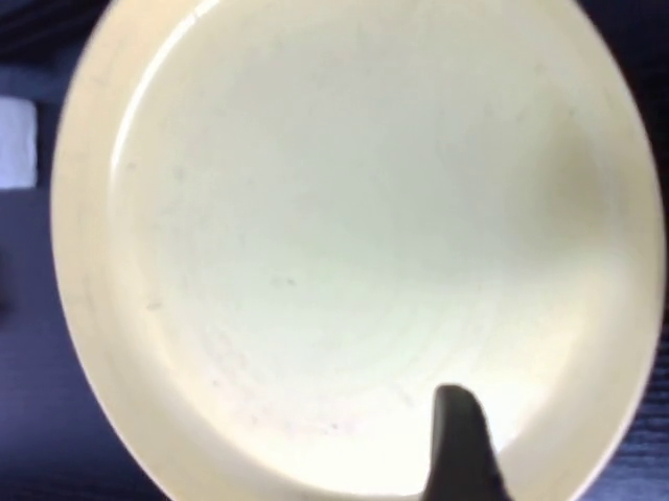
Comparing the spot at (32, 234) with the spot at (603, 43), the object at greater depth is the spot at (32, 234).
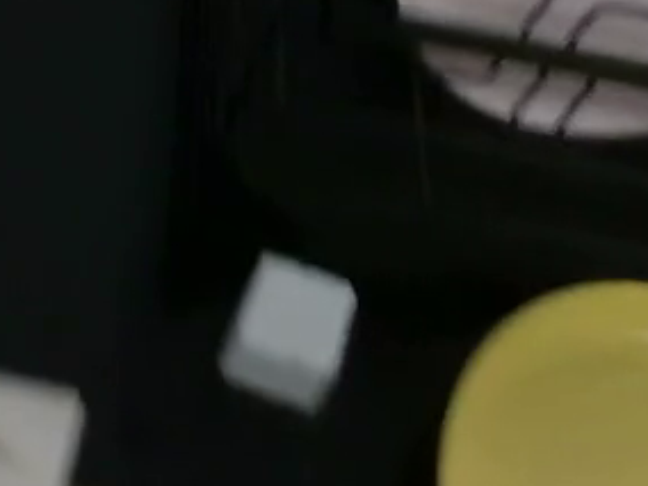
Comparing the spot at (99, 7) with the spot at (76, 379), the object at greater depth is the spot at (99, 7).
